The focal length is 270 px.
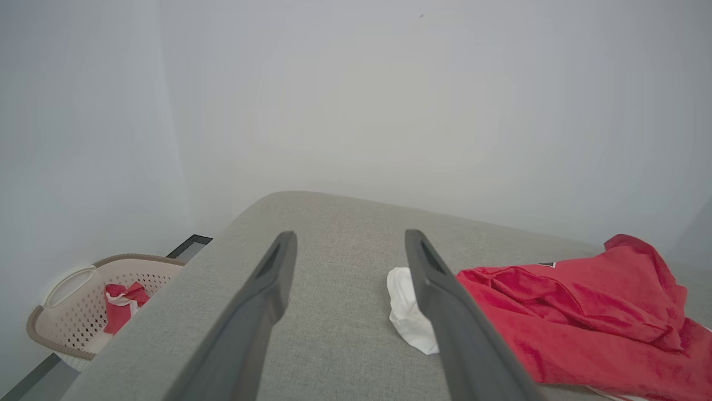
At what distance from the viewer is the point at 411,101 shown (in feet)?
1.893

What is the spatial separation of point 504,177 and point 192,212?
860mm

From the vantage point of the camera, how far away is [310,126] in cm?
62.7

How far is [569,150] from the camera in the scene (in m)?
0.578

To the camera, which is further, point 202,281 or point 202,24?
point 202,24

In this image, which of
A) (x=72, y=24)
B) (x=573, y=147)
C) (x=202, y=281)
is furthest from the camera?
(x=573, y=147)

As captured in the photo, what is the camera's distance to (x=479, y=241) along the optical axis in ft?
1.254

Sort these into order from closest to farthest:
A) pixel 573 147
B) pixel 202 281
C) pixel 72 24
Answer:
pixel 202 281 → pixel 72 24 → pixel 573 147

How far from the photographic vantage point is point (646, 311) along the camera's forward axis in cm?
28.4

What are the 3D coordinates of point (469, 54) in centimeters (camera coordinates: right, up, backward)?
(22.7, 27.1, -53.1)

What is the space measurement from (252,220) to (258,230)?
3.2 cm

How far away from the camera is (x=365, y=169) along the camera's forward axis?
25.84 inches

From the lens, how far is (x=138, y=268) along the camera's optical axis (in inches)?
24.94

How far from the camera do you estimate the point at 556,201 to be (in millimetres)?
623

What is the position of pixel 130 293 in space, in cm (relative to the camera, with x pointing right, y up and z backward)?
(-51.1, -23.2, -60.3)

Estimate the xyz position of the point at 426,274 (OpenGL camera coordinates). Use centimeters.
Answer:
(2.1, -2.4, -7.8)

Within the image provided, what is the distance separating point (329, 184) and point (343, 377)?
0.497 m

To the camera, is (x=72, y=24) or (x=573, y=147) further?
(x=573, y=147)

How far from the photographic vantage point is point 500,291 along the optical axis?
307 mm

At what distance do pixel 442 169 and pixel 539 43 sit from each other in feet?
1.002

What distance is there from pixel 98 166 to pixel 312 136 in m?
0.453

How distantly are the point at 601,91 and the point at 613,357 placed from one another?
0.518 m

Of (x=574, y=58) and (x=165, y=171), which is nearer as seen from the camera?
(x=574, y=58)
